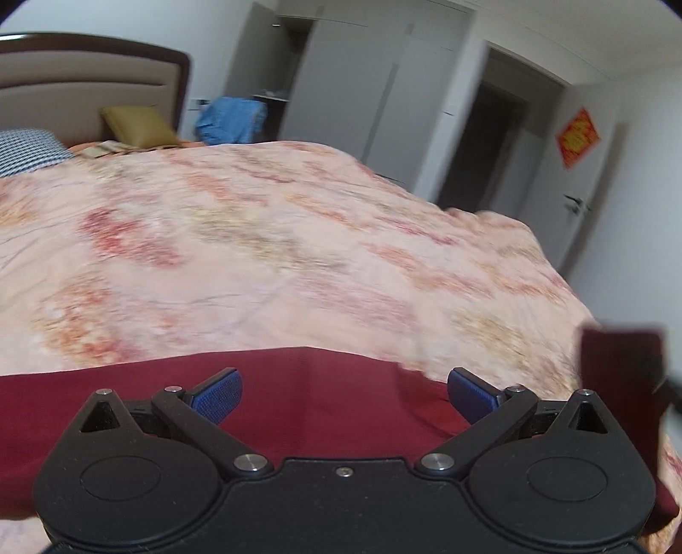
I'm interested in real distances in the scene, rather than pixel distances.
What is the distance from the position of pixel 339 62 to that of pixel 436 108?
92.7 centimetres

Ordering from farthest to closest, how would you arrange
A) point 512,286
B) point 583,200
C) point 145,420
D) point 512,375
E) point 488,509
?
point 583,200 > point 512,286 > point 512,375 > point 145,420 > point 488,509

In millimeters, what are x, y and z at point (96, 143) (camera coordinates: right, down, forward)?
(-1145, -684, 1010)

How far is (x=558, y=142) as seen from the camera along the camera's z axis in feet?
6.468

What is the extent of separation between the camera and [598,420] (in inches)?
2.60

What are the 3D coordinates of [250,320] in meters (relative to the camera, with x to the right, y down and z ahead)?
(-0.101, 0.031, 0.333)

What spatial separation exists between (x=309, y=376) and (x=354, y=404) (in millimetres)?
46

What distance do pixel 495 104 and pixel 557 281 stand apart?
3.779 metres

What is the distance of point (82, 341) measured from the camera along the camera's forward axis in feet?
0.682

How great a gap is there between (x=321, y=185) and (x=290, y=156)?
1.090 ft

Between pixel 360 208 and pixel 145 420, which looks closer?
pixel 145 420

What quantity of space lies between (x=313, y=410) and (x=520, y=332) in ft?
1.360

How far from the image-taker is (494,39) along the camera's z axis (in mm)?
1854

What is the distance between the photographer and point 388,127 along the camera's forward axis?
2.414 metres

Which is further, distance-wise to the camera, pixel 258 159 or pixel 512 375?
pixel 258 159

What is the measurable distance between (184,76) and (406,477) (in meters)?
2.224

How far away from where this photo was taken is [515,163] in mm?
3294

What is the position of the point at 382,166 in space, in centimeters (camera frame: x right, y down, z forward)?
(32.7, -107.2, 257.5)

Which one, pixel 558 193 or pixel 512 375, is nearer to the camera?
pixel 512 375

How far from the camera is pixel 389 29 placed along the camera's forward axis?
2.016 metres

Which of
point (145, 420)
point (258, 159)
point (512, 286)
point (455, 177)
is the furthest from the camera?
point (455, 177)

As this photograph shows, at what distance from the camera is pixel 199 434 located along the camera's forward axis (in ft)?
0.228

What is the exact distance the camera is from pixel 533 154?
317.0 centimetres
